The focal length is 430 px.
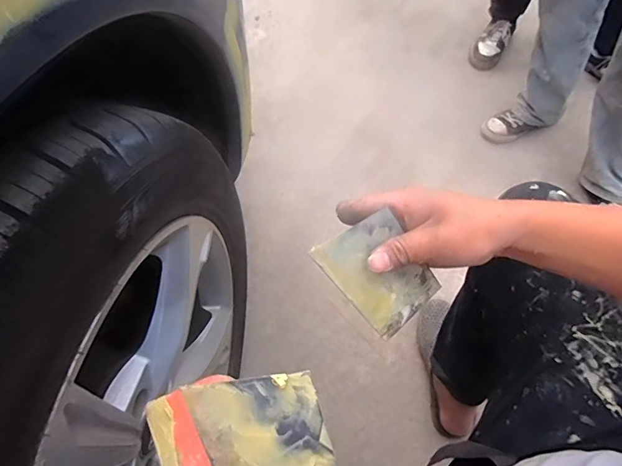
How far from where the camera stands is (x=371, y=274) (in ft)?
1.21

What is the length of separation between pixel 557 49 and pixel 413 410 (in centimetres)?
99.8

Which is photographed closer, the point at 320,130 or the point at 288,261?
the point at 288,261

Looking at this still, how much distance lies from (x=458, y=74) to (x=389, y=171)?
0.50 metres

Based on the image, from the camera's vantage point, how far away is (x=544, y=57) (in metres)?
1.18

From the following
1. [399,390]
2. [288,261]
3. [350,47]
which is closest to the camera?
[399,390]

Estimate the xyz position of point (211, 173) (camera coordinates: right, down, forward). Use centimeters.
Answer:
(-11.7, -7.0, 51.3)

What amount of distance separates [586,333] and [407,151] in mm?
909

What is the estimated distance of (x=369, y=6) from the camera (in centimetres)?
174.8

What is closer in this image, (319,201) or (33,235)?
(33,235)

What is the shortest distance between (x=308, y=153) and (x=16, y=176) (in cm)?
105.0

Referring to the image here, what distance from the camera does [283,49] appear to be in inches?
62.98

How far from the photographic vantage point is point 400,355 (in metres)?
0.95

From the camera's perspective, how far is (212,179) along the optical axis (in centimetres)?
51.9

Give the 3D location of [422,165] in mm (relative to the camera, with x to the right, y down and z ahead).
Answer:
(333, -201, 1294)

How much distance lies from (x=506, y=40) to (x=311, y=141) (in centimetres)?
88.4

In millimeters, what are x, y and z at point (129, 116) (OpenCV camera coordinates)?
(-159, -102, 378)

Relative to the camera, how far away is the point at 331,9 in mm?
1727

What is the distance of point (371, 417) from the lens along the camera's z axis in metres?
0.88

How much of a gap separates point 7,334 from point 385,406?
2.616ft

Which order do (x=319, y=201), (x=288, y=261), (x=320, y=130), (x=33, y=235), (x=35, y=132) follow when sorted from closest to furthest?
1. (x=33, y=235)
2. (x=35, y=132)
3. (x=288, y=261)
4. (x=319, y=201)
5. (x=320, y=130)

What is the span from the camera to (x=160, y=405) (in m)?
0.31
